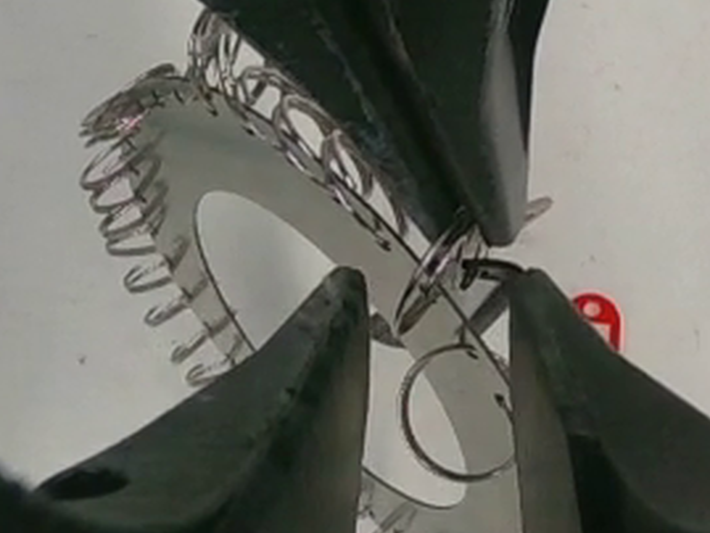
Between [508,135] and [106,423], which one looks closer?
[508,135]

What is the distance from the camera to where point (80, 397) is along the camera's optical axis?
343 millimetres

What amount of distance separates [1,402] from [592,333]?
0.865ft

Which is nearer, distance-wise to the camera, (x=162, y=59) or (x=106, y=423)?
(x=106, y=423)

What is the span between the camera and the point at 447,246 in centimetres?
15.7

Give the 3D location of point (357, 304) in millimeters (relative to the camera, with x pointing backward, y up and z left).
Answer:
(-130, -5, -1)

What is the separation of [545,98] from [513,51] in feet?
0.92

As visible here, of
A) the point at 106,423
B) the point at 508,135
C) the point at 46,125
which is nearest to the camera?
the point at 508,135

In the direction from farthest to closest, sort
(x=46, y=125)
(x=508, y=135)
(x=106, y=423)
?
1. (x=46, y=125)
2. (x=106, y=423)
3. (x=508, y=135)

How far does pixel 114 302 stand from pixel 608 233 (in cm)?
18.7

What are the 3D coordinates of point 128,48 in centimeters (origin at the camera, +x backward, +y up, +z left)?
(-37.8, 8.0, 8.2)

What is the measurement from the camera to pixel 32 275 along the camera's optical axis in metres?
0.35

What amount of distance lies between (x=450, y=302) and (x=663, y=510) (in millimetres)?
101

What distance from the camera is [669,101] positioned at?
422mm

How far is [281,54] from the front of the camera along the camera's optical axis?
0.12 meters

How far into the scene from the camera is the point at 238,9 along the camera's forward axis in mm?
109

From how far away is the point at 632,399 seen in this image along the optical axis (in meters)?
0.10

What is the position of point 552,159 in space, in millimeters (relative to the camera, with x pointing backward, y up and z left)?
(-403, 43, -79)

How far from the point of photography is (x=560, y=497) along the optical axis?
0.283 ft

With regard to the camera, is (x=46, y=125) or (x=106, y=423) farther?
(x=46, y=125)

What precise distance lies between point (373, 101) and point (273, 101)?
0.221ft

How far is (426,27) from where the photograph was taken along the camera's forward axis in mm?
108

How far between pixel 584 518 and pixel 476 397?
105 mm
